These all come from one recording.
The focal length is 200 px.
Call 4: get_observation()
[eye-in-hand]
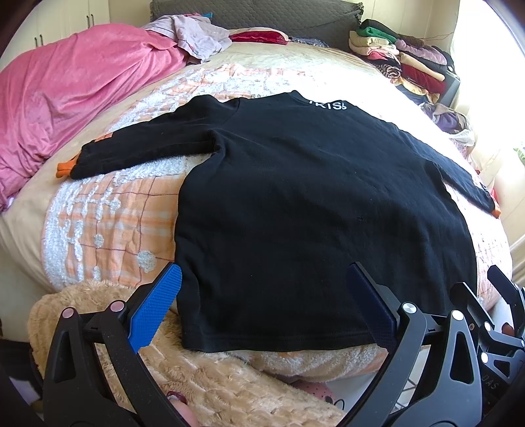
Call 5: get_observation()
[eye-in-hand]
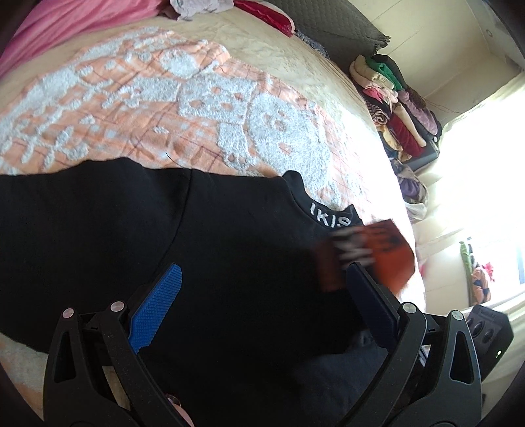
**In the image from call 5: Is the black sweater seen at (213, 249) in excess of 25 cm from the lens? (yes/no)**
no

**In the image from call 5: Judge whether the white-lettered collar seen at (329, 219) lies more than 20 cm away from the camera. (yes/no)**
yes

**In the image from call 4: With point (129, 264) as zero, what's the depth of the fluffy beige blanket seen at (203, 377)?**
Depth difference is -6.5 cm.

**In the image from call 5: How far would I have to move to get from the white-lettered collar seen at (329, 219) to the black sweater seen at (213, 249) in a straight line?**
~16.8 cm

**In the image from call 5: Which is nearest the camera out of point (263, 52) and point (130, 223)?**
Point (130, 223) is the nearer one.

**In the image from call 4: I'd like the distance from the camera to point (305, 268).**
It's about 18.2 cm away.

